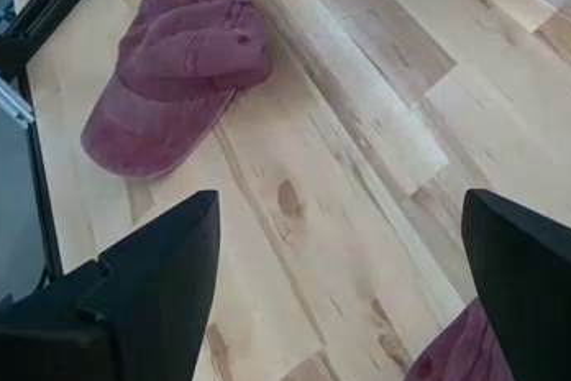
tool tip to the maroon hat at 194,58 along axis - 31.1 cm
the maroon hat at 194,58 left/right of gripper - left
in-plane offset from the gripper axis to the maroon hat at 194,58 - 9.4 cm left and 4.6 cm down
